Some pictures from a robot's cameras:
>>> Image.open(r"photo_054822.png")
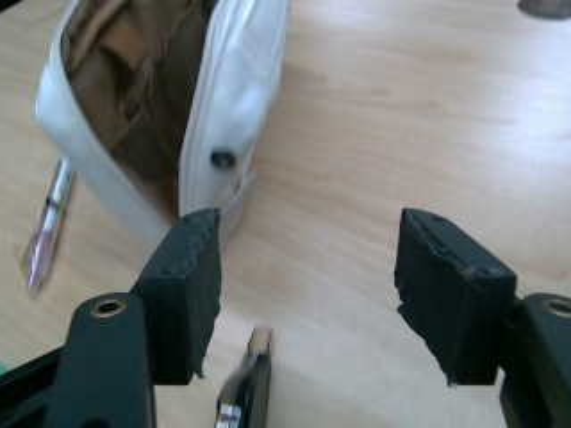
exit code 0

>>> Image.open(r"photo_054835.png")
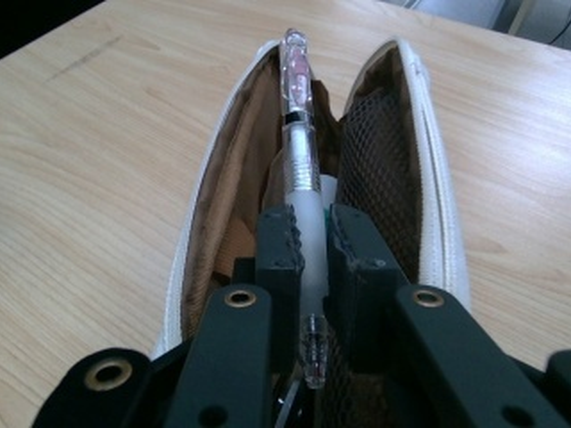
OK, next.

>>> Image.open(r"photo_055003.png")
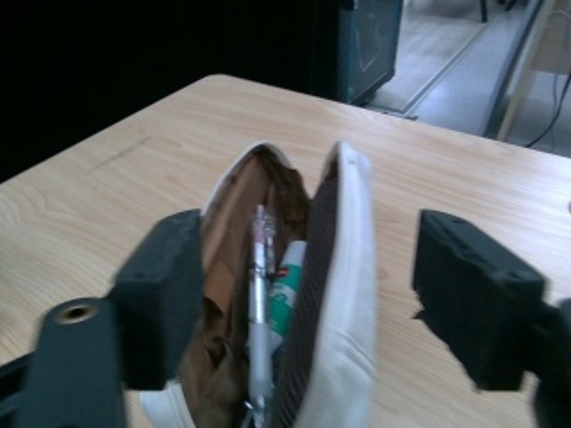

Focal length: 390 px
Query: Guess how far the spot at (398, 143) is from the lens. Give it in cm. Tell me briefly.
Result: 45.0 cm from the camera.
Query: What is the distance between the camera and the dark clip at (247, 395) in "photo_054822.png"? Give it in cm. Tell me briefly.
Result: Estimated at 13.8 cm.
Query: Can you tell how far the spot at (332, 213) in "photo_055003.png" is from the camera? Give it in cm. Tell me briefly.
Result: Approximately 24.6 cm.
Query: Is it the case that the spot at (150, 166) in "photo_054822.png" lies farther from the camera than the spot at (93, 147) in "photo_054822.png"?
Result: yes
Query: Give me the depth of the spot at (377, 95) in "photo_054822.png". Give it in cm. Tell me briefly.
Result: I'd say 28.3 cm.
